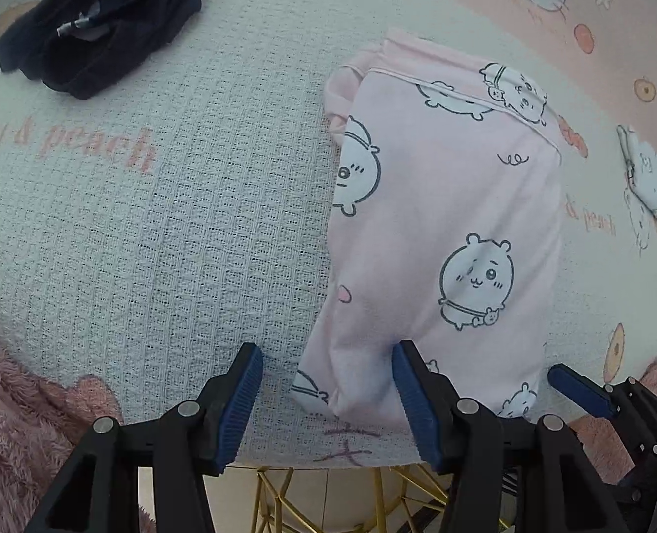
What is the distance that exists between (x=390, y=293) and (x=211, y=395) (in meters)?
0.077

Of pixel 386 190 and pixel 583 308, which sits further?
pixel 583 308

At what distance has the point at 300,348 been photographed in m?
0.126

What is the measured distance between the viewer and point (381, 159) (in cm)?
12.5

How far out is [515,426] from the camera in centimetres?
6.5

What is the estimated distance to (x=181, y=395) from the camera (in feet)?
0.368

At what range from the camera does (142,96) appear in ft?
0.403

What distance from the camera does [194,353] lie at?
4.56 inches

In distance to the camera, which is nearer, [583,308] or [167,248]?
[167,248]

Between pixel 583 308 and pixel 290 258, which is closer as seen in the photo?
pixel 290 258

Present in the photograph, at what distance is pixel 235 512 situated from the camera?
0.629 meters

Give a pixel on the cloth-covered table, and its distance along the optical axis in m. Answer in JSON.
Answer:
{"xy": [159, 219], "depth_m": 0.119}

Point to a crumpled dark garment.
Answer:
(100, 18)

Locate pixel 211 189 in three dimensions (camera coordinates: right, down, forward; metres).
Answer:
(-0.052, -0.034, 0.126)

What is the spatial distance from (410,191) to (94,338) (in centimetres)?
15.4

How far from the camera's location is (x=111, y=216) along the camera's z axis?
11.3 centimetres

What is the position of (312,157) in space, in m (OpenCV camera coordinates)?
(-0.008, -0.052, 0.139)

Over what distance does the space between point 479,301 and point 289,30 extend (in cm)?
19.3

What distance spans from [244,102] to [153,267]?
91 mm
